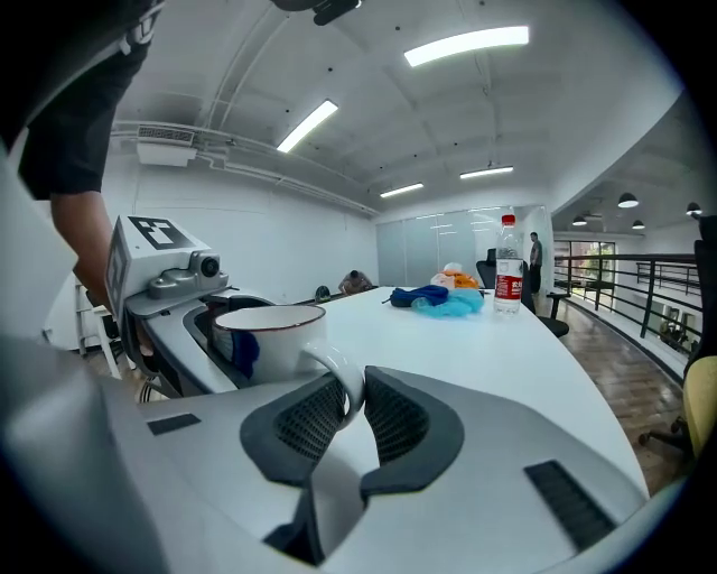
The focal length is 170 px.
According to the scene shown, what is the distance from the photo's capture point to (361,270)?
224.04 inches

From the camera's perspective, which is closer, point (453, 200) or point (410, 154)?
point (410, 154)

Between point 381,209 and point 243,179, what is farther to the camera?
point 381,209

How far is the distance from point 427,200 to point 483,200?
1.701m

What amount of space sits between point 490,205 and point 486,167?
1172 mm

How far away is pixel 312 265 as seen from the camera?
14.047ft

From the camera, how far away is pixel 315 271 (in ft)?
14.315

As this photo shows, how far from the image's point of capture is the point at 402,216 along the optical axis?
5459 millimetres

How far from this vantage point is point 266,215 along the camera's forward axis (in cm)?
334.2

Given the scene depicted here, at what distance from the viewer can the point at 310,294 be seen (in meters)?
4.288

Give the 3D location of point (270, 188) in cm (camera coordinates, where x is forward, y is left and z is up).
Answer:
(335.2, 194.0, 218.6)

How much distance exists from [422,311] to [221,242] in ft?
12.047

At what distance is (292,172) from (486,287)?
4.195 meters

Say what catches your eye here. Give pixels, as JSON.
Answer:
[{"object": "curved handle", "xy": [355, 382]}]

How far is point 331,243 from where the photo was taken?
472.2 cm

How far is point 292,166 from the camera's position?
3.321 metres

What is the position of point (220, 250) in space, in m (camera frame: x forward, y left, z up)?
(2.693, 2.570, 0.638)

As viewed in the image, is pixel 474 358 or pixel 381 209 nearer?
pixel 474 358
